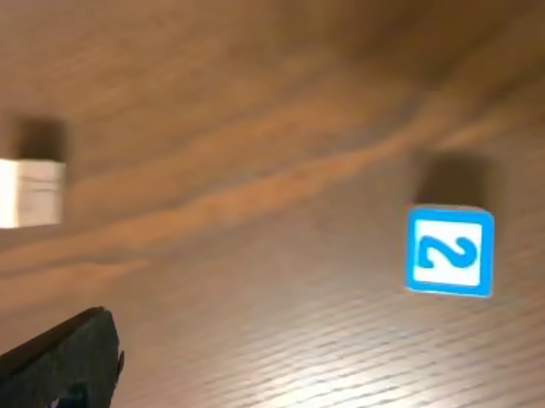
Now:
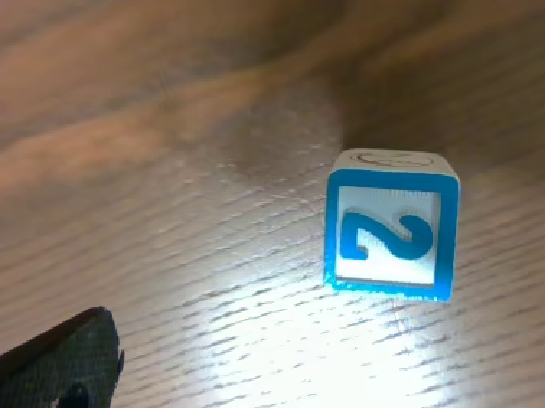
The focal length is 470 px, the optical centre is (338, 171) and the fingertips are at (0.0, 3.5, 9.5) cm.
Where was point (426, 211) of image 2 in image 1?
[473, 235]
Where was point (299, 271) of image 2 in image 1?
[382, 284]
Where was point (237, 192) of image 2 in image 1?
[341, 232]
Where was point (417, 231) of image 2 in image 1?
[467, 249]
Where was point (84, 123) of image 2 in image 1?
[243, 186]
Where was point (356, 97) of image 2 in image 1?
[423, 170]
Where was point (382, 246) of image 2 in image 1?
[444, 259]
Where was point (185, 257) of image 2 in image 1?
[302, 278]
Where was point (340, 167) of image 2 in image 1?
[417, 208]
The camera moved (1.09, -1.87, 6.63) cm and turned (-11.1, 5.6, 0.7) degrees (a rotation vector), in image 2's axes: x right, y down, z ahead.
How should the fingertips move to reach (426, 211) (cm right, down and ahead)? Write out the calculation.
Same point in image 1: (473, 235)
Lens distortion: small
Corrected for the turn = (473, 235) rotated by (11.1, -5.6, -0.7) degrees = (424, 142)
Disparity in y = 142 − 211 = -69 px
Pixels from centre = 142 − 171 = -29 px
Depth = (focal length × move down − pixels from centre × move ahead) / disparity = (470 × (-1.87) − (-29) × 6.63) / (-69) = (-878.9 − (-192.27)) / (-69) = -686.63 / (-69) = 10.0 cm
Right of the camera = (x − centre x) × depth / focal length = (426 − 338) × 10.0 / 470 = 1.9 cm
Down from the camera = (y − centre y) × depth / focal length = (211 − 171) × 10.0 / 470 = 0.9 cm
From the fingertips = (right, down, depth) − fingertips = (1.9, 0.9, 10.0) − (0.0, 3.5, 9.5) = (1.9, -2.6, 0.5) cm
Is that point where the fingertips would close? no
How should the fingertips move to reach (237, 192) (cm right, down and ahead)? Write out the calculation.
Same point in image 1: (341, 232)
Lens distortion: small
Corrected for the turn = (341, 232) rotated by (11.1, -5.6, -0.7) degrees = (295, 141)
Disparity in x = 295 − 237 = 58 px
Pixels from centre = 295 − 338 = -43 px
Depth = (focal length × move right − pixels from centre × move ahead) / disparity = (470 × 1.09 − (-43) × 6.63) / 58 = (512.3 − (-285.09)) / 58 = 797.39 / 58 = 13.7 cm
Right of the camera = (x − centre x) × depth / focal length = (237 − 338) × 13.7 / 470 = -2.9 cm
Down from the camera = (y − centre y) × depth / focal length = (192 − 171) × 13.7 / 470 = 0.6 cm
From the fingertips = (right, down, depth) − fingertips = (-2.9, 0.6, 13.7) − (0.0, 3.5, 9.5) = (-2.9, -2.9, 4.2) cm
Is that point where the fingertips would close? no
